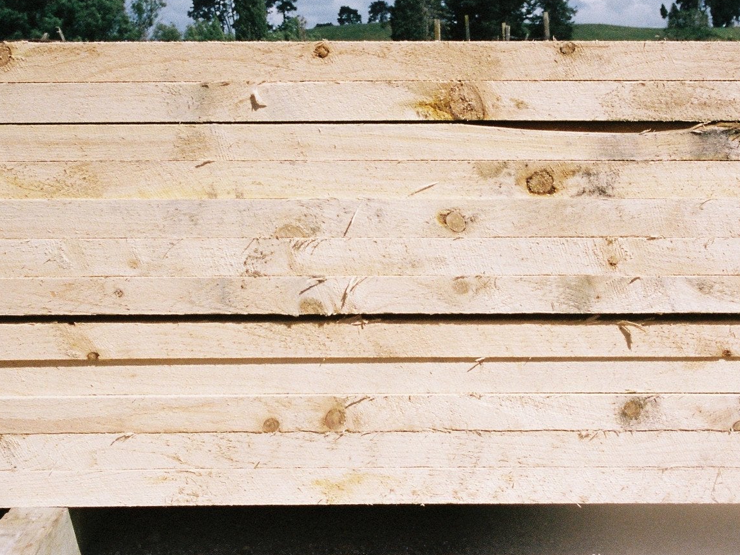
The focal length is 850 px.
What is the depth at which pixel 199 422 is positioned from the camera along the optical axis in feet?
8.22

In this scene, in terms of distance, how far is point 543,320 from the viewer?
8.11ft

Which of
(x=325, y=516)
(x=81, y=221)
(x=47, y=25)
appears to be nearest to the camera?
(x=81, y=221)

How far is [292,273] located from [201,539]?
3.60 feet

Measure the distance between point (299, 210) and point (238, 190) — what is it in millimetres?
188

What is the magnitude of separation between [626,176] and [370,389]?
0.97m

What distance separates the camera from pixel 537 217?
2402 millimetres

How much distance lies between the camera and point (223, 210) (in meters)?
2.41

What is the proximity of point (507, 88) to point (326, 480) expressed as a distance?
1263mm

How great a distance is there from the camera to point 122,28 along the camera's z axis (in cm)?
3718

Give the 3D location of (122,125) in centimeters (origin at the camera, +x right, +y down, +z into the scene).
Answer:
(-71, -44, 243)

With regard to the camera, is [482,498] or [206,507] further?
[206,507]

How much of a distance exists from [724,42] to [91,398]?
6.93ft

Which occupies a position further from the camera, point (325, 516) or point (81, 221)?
point (325, 516)

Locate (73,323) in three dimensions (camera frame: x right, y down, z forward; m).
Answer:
(-0.85, 0.13, 2.47)

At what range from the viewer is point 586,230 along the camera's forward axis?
242 centimetres

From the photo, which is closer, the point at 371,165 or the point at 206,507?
the point at 371,165

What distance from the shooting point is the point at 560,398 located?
2.50 meters

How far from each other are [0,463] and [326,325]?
40.6 inches

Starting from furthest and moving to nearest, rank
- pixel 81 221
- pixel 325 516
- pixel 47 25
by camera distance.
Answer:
pixel 47 25 > pixel 325 516 > pixel 81 221

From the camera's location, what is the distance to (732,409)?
251 centimetres

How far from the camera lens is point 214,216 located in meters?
2.41

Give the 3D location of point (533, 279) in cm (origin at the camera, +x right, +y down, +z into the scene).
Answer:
(47, 0, 242)
